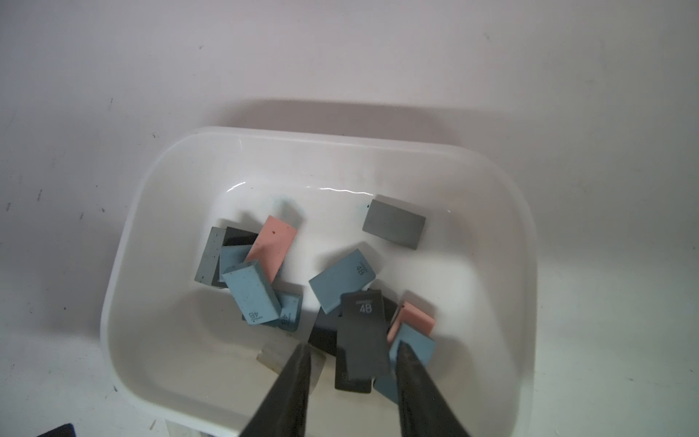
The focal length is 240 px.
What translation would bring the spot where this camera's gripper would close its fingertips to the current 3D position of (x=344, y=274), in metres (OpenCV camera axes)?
(-0.005, -0.010, 0.087)

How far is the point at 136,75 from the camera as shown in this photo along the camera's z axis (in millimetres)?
272

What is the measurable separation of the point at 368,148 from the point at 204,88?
0.212 m

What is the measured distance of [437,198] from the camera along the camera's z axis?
18.8 cm

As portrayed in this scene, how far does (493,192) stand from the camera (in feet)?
0.471

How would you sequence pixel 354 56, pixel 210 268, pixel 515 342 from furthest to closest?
pixel 354 56 > pixel 210 268 > pixel 515 342

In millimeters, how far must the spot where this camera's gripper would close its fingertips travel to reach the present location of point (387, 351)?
82

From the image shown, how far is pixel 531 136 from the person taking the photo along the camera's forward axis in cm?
19.9

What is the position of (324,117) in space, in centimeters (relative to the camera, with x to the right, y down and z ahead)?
(-2.3, -8.6, 23.0)

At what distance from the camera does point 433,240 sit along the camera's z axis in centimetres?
19.3

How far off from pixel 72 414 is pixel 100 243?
14.0cm

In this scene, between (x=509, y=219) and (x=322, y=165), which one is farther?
(x=322, y=165)

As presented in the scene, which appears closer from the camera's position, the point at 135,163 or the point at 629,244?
the point at 629,244

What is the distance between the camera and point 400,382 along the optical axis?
84mm

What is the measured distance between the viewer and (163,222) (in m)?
0.180

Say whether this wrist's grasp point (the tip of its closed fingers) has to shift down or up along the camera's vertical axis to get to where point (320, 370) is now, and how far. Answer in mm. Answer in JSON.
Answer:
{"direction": "down", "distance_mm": 54}

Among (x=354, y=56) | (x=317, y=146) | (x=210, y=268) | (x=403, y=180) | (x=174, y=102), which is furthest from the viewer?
(x=174, y=102)

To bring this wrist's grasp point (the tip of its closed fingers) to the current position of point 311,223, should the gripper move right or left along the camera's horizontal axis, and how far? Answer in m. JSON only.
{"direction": "left", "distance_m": 0.033}

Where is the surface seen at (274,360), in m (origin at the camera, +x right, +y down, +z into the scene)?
(-0.052, 0.093, 0.170)

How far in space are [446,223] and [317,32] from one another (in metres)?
0.217

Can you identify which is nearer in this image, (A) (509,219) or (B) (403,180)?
(A) (509,219)

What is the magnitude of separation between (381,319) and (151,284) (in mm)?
166

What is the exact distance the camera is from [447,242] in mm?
191

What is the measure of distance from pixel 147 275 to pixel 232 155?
99 millimetres

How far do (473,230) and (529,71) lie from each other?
0.461 ft

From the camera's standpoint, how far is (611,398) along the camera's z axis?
162 mm

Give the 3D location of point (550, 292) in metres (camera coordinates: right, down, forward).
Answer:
(0.146, 0.051, 0.178)
